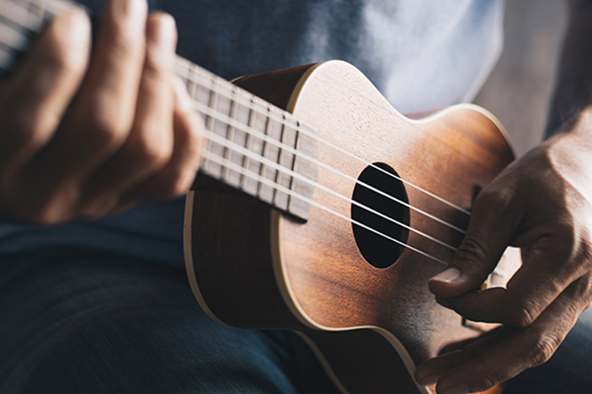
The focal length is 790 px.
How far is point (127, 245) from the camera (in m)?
0.46
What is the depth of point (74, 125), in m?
0.26
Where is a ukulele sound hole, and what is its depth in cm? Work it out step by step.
Pixel: (380, 222)
Edge pixels: (378, 162), (381, 267)
Apparent span = √((381 - 378)² + (267 - 162)²) = 105 px
True span ≈ 5.5 cm
Depth = focal length × true span / apparent span = 790 × 5.5 / 105 = 41.4 cm
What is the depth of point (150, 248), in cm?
46.1
